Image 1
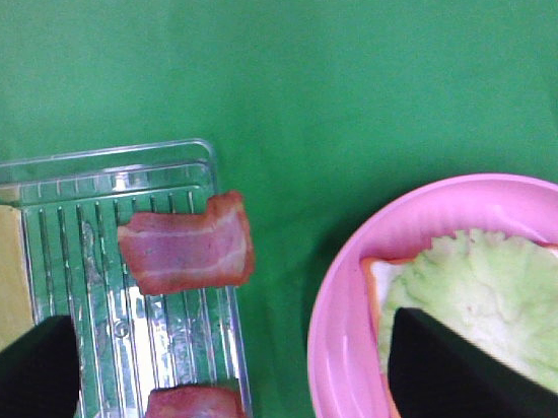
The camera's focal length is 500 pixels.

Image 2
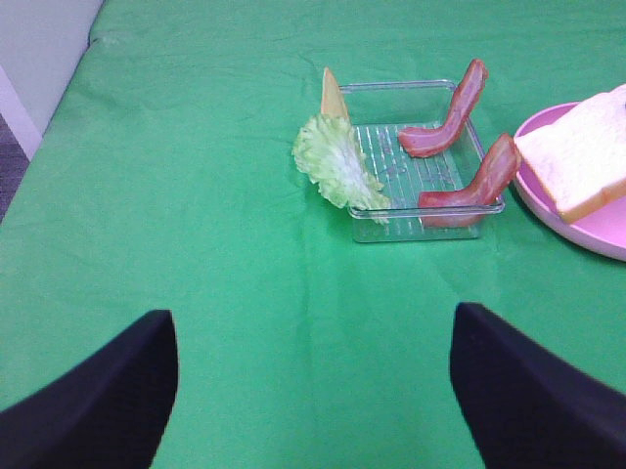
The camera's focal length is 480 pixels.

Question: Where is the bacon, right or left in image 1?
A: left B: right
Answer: A

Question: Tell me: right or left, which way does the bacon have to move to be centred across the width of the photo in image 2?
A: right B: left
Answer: B

